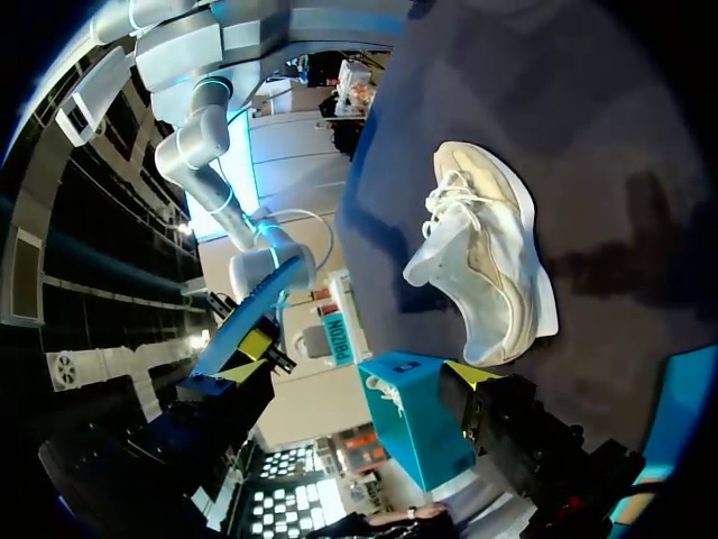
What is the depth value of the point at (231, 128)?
1.49m
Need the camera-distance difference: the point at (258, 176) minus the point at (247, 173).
0.50m
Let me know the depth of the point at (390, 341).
0.79m
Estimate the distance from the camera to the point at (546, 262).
0.21m
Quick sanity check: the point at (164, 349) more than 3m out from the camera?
yes
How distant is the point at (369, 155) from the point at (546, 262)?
0.54m
